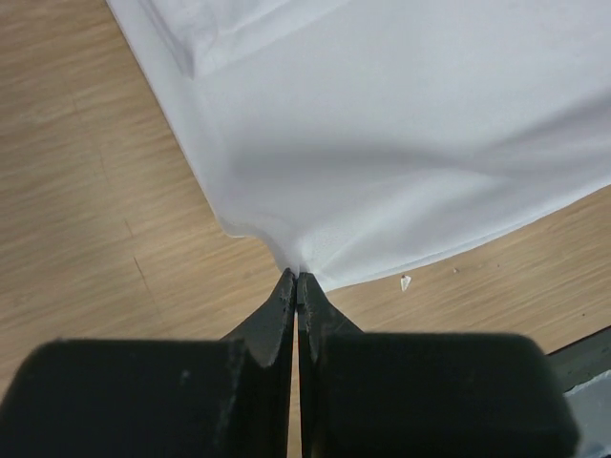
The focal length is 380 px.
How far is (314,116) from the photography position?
0.646 ft

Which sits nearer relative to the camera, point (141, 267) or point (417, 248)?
point (141, 267)

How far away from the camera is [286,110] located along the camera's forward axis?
7.54 inches

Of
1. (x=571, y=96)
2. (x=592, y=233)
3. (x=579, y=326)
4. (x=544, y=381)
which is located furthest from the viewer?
(x=579, y=326)

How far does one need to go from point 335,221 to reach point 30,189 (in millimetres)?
158

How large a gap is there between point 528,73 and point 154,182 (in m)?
0.223

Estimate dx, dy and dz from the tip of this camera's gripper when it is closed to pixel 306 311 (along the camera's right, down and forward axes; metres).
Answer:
(0.003, 0.003, -0.051)

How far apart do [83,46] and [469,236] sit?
9.76 inches

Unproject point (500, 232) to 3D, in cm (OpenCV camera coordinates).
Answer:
(14.4, 0.1, 27.6)

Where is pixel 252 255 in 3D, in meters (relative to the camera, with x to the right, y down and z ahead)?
(-0.034, 0.015, 0.237)

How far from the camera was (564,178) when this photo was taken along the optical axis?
26.6 cm

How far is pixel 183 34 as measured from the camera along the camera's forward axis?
6.24 inches

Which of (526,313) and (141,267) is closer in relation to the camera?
(141,267)

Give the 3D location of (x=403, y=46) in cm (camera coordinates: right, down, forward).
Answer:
(5.0, -9.5, 19.2)

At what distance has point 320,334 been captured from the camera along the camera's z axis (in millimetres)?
83

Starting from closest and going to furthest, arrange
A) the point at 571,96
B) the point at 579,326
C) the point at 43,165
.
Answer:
the point at 43,165
the point at 571,96
the point at 579,326

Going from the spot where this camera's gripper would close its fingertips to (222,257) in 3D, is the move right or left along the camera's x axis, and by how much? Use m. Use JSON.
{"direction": "left", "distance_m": 0.048}

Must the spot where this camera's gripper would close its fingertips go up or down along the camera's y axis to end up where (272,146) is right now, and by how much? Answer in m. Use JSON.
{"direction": "up", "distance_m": 0.063}

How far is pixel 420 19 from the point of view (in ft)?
0.615

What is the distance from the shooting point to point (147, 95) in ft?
0.562

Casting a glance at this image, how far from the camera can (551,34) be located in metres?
0.212

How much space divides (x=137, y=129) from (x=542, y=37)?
226 mm

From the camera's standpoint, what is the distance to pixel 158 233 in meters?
0.209

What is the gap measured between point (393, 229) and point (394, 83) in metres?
0.089

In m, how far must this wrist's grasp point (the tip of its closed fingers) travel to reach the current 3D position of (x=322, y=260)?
0.083

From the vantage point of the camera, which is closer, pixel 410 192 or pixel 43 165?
pixel 43 165

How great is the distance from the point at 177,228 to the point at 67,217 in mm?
54
